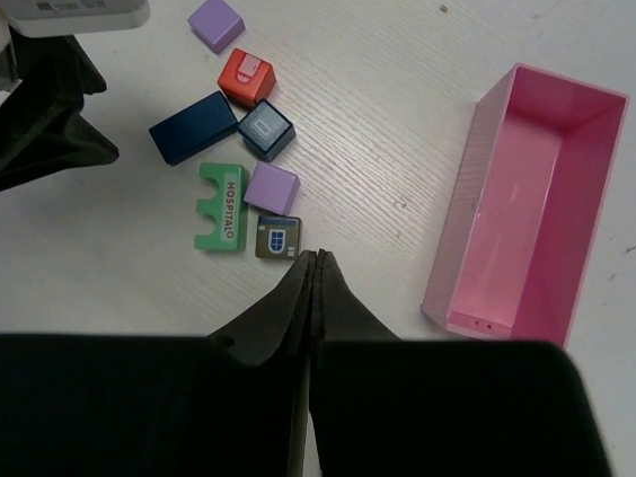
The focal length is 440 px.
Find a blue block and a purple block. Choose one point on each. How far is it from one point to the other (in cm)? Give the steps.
Blue block: pixel (206, 122), depth ≈ 32.0 cm
Purple block: pixel (217, 25), depth ≈ 32.5 cm
Offset across the image ≈ 7.3 cm
Depth offset = 32.5 - 32.0 = 0.5 cm
Distance = sqrt(offset across the image^2 + depth offset^2) = sqrt(7.3^2 + 0.5^2) = 7.3 cm
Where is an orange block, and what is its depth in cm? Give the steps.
Location: (247, 79)
Edges: (223, 69), (270, 91)
Size in the image = sqrt((270 - 223)^2 + (91 - 69)^2) = 52 px
Actual size ≈ 3.6 cm
Distance = focal length * actual size / size in the image = 440 * 3.6 / 52 = 30.5 cm
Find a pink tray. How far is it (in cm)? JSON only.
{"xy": [522, 217], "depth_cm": 33.2}
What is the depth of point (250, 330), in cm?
8.2
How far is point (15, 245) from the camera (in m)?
0.33
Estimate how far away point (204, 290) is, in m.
0.33
